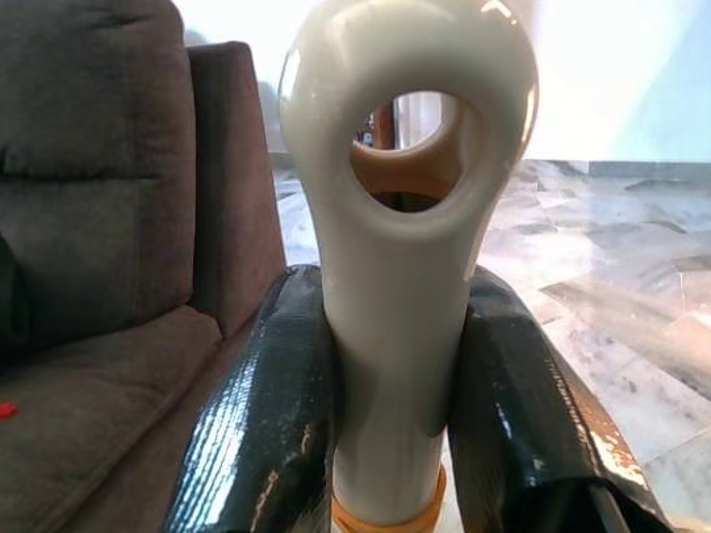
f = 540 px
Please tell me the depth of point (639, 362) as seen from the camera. 126.8 cm
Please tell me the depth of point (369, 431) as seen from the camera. 8.3 cm
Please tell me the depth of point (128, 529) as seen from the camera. 53.1 cm
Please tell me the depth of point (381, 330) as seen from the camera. 7.0 cm
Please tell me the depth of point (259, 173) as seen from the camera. 79.0 cm
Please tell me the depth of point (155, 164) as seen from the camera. 61.1 cm
